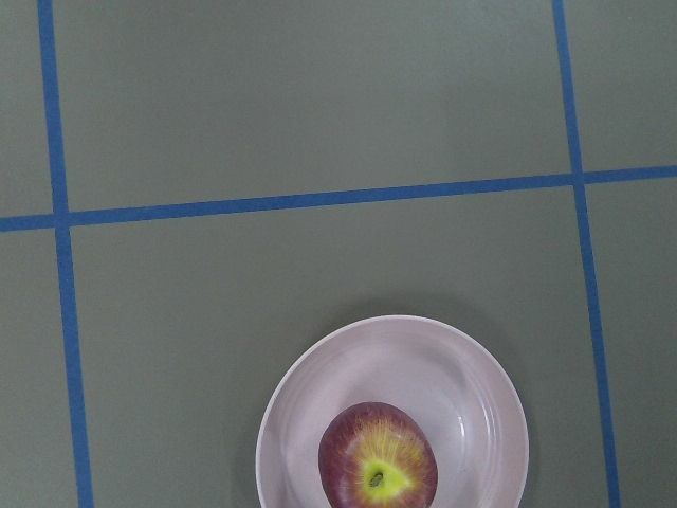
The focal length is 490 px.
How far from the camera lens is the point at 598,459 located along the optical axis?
0.402 metres

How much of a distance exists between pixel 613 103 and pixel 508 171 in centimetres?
11.4

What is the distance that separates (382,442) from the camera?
306 millimetres

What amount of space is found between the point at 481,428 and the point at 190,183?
292 mm

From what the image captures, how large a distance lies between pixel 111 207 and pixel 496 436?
1.109 ft

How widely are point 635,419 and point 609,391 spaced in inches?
1.31

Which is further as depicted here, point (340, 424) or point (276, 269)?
point (276, 269)

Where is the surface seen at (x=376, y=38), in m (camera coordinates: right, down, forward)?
(0.030, -0.173, 0.391)

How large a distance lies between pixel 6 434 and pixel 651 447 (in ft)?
1.643

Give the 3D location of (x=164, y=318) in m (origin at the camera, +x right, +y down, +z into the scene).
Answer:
(-0.128, 0.046, 0.362)

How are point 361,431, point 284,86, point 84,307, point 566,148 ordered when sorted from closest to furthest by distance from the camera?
point 361,431 → point 84,307 → point 284,86 → point 566,148

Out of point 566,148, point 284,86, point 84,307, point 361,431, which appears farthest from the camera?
point 566,148

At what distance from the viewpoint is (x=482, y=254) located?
39.6 cm

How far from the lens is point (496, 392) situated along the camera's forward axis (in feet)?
1.226

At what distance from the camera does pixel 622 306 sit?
41.1cm

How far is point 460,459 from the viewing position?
0.383m

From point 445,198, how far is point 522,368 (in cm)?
15.1

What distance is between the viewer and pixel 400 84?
393 millimetres

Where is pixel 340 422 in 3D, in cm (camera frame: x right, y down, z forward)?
(0.1, 11.0, 32.5)

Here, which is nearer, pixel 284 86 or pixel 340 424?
pixel 340 424

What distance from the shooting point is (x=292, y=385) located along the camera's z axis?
1.159ft

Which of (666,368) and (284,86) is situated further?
(666,368)

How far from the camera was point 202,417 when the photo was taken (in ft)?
1.188
